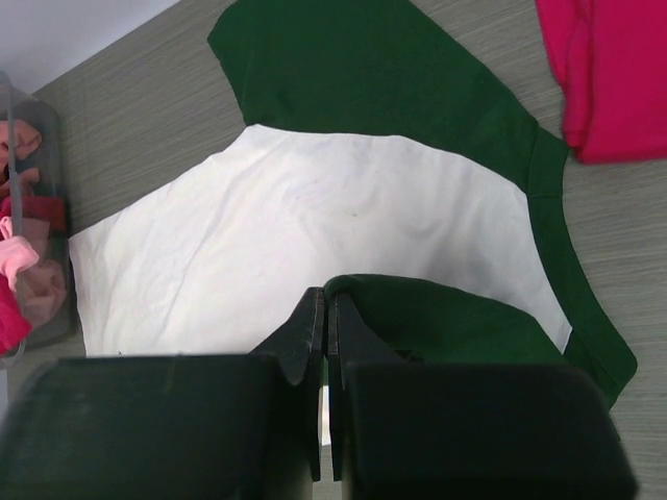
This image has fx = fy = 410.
Operator: Between the surface at x=27, y=259 and the surface at x=649, y=388, which is further from where the shot was taken?
Robot: the surface at x=27, y=259
Operator: Does the gap between the lens and the surface at x=2, y=155 exceed 48 cm?
Robot: yep
Operator: How far from the camera would you say the surface at x=91, y=311 is? (in cm) Round it.
Robot: 59 cm
Operator: hey which is further back, the surface at x=633, y=139 or the surface at x=280, y=232
Robot: the surface at x=280, y=232
